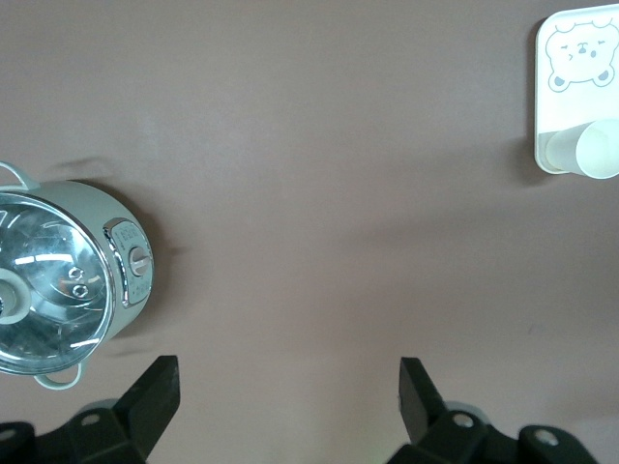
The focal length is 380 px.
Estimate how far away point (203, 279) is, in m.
0.60
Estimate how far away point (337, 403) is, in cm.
64.8
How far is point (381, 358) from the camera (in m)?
0.63
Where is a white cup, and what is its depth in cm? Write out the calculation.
Location: (585, 150)
Opposite edges: (582, 125), (582, 174)
Apparent size = 174 − 125 = 49 px
Physical size ≈ 6.3 cm
Depth = focal length × physical size ÷ apparent size = 380 × 6.3 ÷ 49 = 48.9 cm
